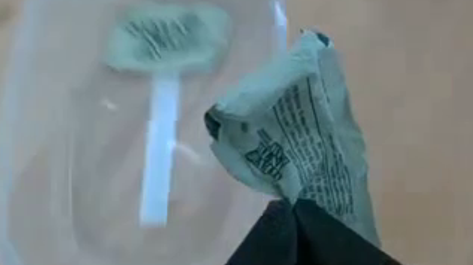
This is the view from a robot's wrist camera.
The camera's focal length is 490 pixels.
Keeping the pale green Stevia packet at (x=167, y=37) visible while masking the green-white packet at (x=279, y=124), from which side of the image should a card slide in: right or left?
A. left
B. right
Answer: B. right
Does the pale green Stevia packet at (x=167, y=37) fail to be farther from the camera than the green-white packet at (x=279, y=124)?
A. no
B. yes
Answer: A. no
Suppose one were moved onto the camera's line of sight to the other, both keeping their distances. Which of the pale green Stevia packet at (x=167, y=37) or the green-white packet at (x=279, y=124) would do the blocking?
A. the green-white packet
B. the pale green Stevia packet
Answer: A. the green-white packet
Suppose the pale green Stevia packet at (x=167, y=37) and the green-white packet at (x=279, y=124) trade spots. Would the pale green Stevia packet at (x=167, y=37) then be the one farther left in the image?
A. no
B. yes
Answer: A. no
